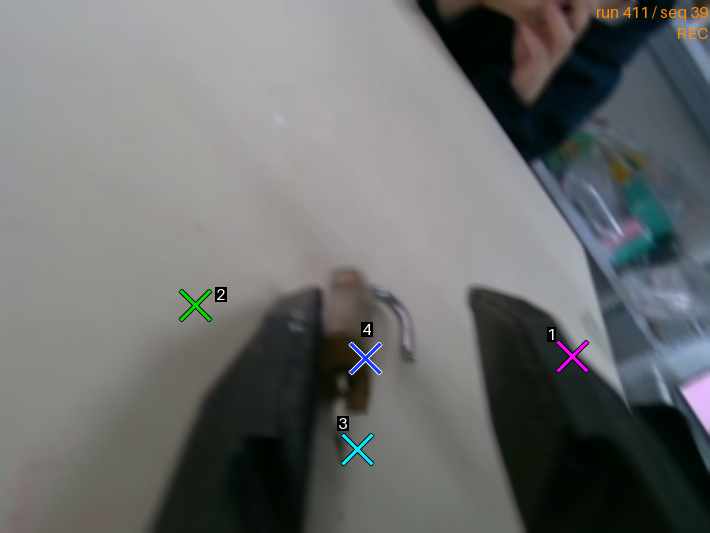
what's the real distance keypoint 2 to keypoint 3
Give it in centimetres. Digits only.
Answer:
4.3
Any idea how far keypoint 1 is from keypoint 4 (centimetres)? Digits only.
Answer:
3.9
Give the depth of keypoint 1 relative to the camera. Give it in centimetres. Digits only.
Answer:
7.0
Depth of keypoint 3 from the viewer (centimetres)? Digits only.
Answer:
8.8
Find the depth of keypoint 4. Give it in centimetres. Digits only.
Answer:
9.0
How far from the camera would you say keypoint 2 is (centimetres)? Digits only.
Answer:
8.1
